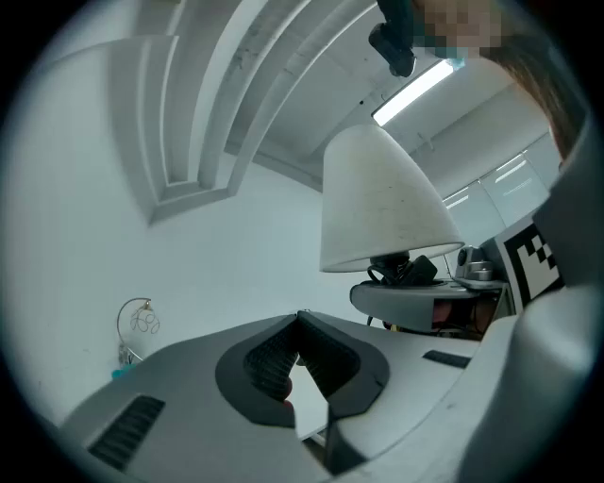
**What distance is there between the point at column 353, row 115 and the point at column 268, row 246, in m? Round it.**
2.08 m

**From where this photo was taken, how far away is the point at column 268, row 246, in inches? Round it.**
42 in

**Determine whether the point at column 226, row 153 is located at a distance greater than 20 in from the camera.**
Yes

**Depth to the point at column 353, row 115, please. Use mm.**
1519 mm

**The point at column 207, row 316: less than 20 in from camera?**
No

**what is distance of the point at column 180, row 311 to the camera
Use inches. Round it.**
23 in

